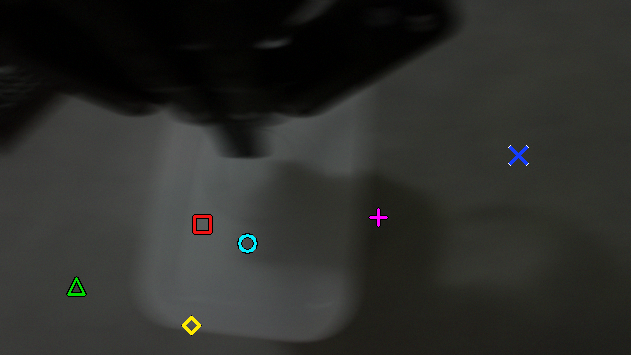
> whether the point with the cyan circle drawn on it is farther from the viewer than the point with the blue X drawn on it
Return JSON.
{"result": false}
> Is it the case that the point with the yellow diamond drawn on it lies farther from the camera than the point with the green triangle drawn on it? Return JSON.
{"result": false}
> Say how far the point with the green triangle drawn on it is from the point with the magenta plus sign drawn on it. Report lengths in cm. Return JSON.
{"result_cm": 28.2}
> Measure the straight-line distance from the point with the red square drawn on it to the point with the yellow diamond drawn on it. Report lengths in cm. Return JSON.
{"result_cm": 4.7}
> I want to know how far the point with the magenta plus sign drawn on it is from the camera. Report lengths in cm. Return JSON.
{"result_cm": 35.4}
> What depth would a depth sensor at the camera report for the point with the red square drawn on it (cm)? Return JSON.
{"result_cm": 19.0}
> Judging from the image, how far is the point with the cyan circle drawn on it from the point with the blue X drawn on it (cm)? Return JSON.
{"result_cm": 29.8}
